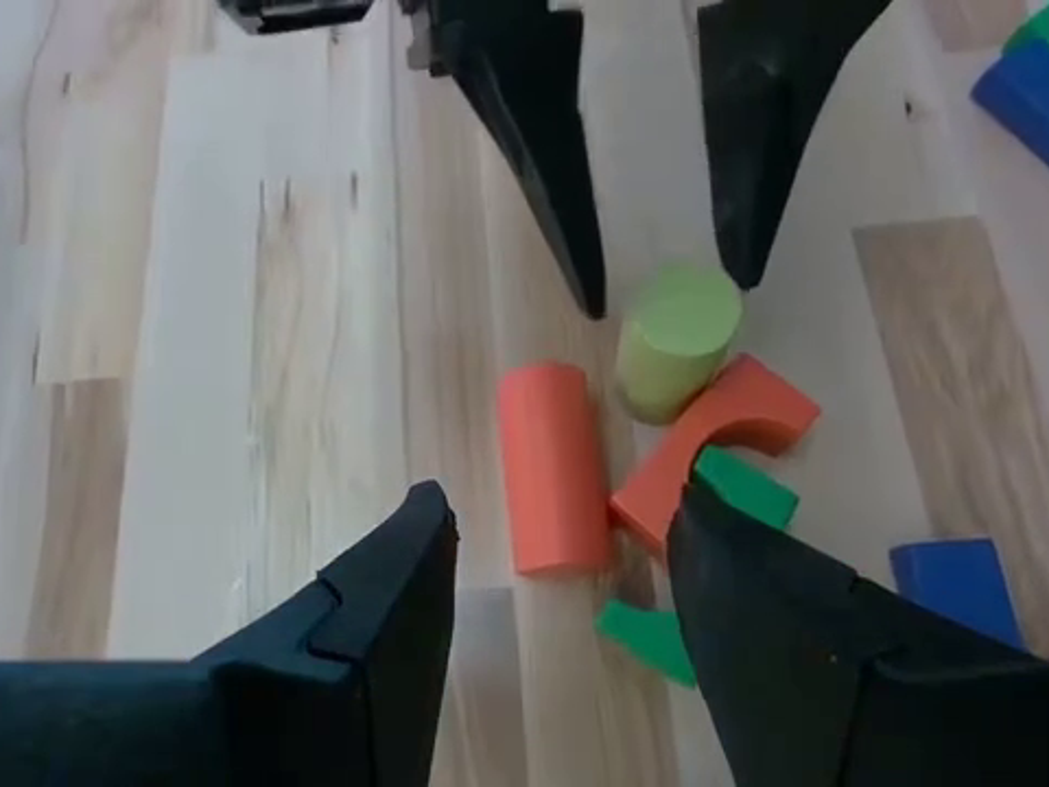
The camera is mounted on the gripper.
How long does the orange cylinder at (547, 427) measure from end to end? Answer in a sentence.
It comes to about 0.062 meters.

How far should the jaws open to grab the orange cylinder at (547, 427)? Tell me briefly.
Looks like 0.030 meters.

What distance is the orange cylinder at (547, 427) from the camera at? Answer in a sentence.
That's 0.209 meters.

